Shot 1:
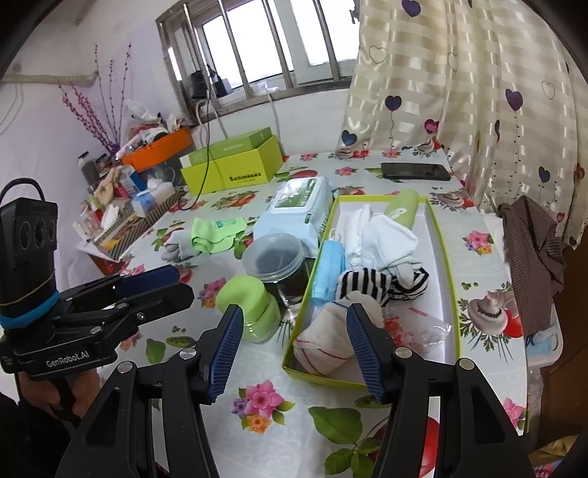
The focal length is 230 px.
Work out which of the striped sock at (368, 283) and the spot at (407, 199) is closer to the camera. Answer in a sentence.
Between the spot at (407, 199) and the striped sock at (368, 283), the nearer to the camera turns out to be the striped sock at (368, 283).
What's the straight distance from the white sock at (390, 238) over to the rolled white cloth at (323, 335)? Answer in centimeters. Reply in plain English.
Straight-line distance, the white sock at (390, 238) to the rolled white cloth at (323, 335): 11.5 cm.
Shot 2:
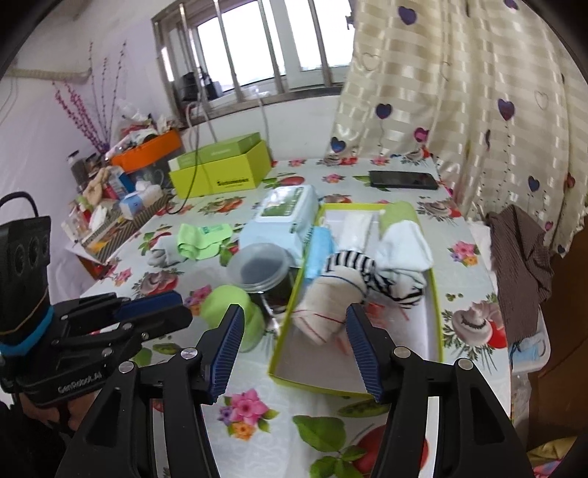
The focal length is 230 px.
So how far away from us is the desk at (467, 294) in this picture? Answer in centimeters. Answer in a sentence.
Looking through the camera, the desk at (467, 294) is about 21.9 cm away.
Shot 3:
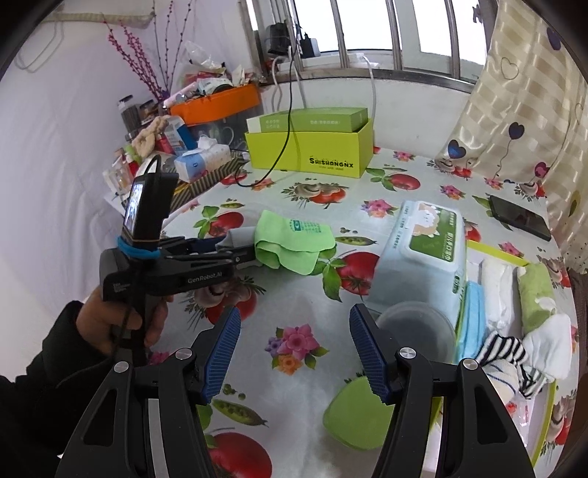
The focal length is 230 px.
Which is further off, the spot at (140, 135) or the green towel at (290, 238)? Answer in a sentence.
Of the pair the spot at (140, 135) and the green towel at (290, 238), the one farther out is the spot at (140, 135).
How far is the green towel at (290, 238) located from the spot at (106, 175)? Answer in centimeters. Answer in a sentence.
The estimated distance from the spot at (106, 175) to the green towel at (290, 238) is 98.7 cm.
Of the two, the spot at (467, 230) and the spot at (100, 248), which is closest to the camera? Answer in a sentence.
Of the spot at (100, 248) and the spot at (467, 230), the one nearer the lens is the spot at (467, 230).
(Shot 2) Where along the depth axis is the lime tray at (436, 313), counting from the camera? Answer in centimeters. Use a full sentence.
The distance from the camera to the lime tray at (436, 313) comes out to 19.0 cm.
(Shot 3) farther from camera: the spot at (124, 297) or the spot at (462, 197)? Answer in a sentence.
Of the spot at (124, 297) and the spot at (462, 197), the more remote from the camera is the spot at (462, 197).
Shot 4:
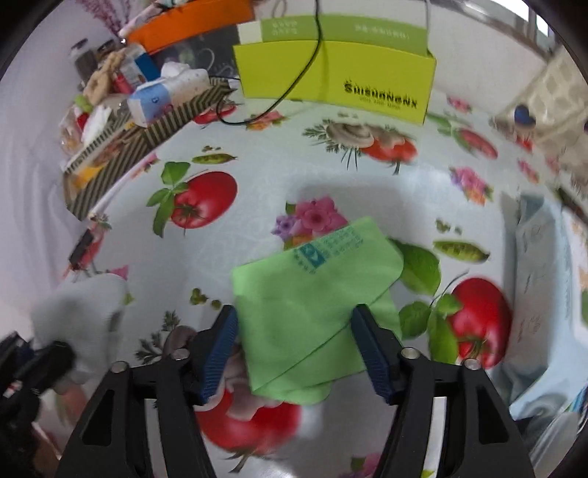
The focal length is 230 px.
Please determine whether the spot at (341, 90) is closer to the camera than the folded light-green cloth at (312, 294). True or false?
False
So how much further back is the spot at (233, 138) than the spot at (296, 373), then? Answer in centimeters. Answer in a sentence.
Subtracting the depth of the spot at (296, 373) from that of the spot at (233, 138) gives 11.9 cm.
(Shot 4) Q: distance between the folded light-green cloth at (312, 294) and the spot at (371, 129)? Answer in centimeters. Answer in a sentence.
The Euclidean distance from the folded light-green cloth at (312, 294) to the spot at (371, 129) measures 19.7 cm.
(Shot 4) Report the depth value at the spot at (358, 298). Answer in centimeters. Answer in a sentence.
The spot at (358, 298) has a depth from the camera of 12.7 cm.
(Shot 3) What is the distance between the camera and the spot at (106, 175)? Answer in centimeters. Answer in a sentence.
In camera coordinates, the spot at (106, 175) has a depth of 71.6 cm.
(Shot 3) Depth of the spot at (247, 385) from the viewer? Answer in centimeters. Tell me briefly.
The depth of the spot at (247, 385) is 18.8 cm.
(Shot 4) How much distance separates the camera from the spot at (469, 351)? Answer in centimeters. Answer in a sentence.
The spot at (469, 351) has a depth from the camera of 10.2 cm.
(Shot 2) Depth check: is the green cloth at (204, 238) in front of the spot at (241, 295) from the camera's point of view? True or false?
False
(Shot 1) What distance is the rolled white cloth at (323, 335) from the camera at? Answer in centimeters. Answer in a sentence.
From the lens, the rolled white cloth at (323, 335) is about 17.2 cm away.
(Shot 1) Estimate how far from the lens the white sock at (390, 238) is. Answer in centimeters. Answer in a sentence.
The z-distance from the camera to the white sock at (390, 238) is 21.2 cm.
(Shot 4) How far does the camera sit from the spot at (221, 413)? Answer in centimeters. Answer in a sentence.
The camera sees the spot at (221, 413) at a depth of 10.3 cm.
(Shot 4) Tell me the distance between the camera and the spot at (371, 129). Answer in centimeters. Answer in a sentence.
The distance from the camera to the spot at (371, 129) is 21.7 cm.
